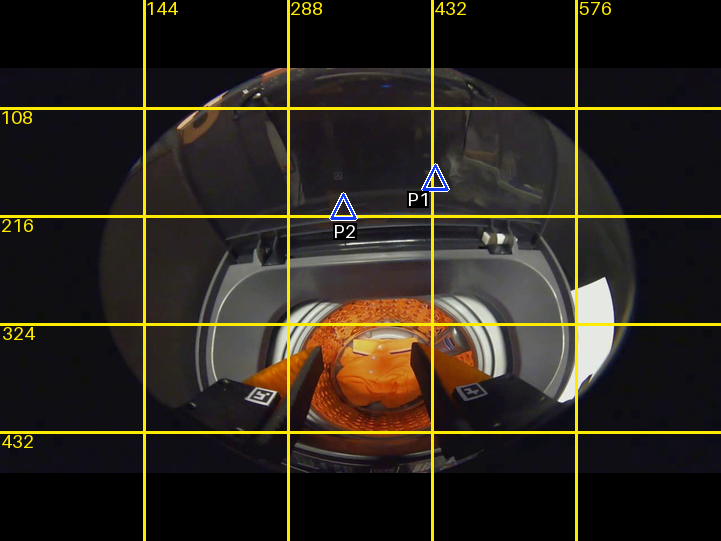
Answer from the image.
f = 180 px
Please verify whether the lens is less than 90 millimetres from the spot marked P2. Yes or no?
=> no
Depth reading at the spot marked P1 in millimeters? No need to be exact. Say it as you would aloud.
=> one hundred thirty-six millimetres
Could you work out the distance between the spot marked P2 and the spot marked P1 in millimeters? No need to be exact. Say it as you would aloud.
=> ninety-four millimetres
